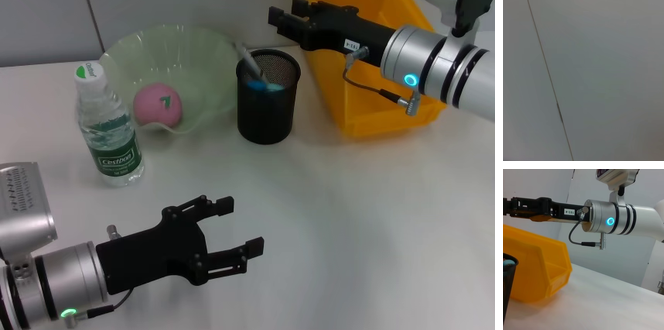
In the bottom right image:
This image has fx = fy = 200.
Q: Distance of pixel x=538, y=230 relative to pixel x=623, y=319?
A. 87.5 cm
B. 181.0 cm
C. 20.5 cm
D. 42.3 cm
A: D. 42.3 cm
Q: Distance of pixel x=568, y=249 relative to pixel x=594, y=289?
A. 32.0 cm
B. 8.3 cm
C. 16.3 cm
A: A. 32.0 cm
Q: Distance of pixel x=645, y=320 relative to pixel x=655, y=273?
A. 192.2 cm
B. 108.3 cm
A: A. 192.2 cm
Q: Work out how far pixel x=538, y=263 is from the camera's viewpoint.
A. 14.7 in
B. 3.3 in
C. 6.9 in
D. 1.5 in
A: A. 14.7 in
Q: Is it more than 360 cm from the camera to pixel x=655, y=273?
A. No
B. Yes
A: A. No
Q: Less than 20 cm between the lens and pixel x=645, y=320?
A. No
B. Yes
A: A. No
